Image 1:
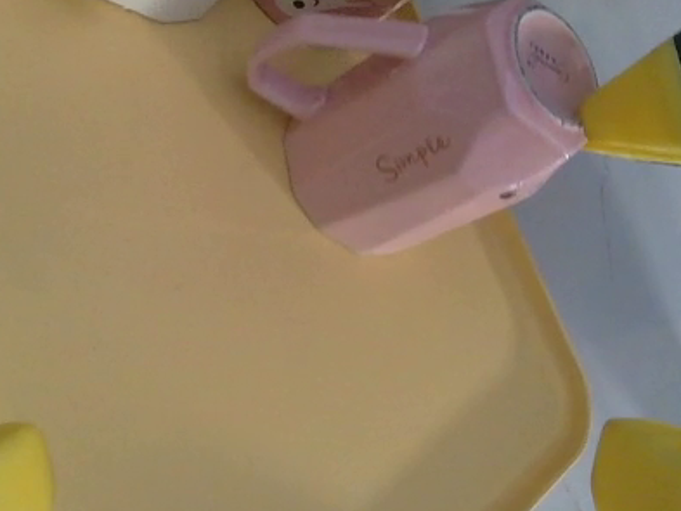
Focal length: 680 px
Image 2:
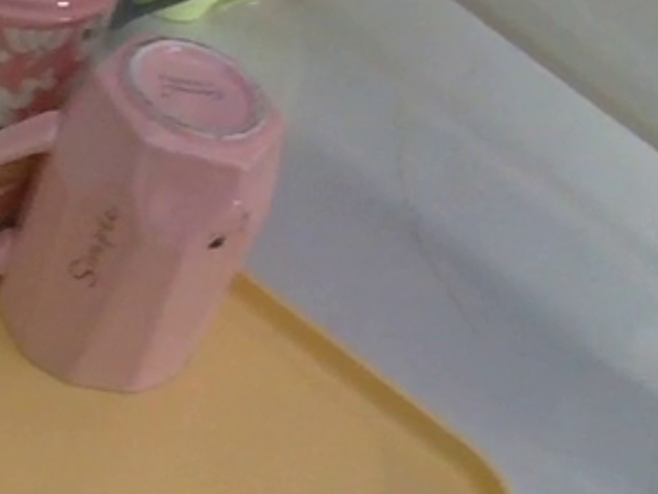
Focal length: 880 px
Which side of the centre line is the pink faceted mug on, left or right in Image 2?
left
